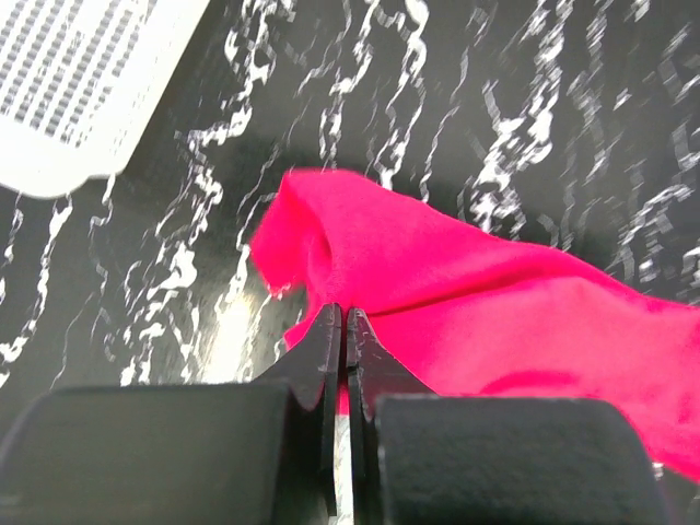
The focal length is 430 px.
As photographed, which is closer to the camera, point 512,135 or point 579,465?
point 579,465

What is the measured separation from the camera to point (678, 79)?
0.414 metres

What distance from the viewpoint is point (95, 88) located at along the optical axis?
0.395 m

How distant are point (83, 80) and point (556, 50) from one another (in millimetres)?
453

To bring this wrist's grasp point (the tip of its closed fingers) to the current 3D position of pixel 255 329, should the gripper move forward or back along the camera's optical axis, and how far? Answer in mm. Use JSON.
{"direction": "forward", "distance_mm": 245}

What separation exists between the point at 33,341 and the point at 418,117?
0.416m

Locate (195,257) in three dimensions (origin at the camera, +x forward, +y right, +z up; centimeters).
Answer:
(39.6, -14.6, 0.8)

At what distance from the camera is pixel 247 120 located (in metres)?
0.404

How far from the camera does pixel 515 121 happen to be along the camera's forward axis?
0.408 metres

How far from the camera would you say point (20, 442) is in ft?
0.103

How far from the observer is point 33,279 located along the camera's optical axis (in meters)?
0.393

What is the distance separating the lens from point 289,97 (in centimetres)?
40.6

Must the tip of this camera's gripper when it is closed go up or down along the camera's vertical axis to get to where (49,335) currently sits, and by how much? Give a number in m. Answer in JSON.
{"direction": "down", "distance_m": 0.044}

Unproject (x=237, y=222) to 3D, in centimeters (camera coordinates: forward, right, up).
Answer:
(39.9, -10.6, 4.1)

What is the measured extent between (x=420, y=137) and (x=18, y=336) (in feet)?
1.374

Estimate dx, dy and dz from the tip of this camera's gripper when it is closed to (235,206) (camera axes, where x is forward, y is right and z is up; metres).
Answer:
(0.250, -0.107, 0.076)

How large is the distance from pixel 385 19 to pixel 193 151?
226 mm

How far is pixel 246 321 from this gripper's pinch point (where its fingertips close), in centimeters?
26.5

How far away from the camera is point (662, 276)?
403 mm

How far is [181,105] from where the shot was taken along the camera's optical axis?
40.3 centimetres

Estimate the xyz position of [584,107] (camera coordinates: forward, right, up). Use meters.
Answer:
(0.410, 0.226, 0.154)

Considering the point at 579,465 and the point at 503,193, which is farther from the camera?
the point at 503,193

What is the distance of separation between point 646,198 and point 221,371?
43.6cm

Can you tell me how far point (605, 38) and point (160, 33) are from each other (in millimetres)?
407

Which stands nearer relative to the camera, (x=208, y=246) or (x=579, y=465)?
(x=579, y=465)
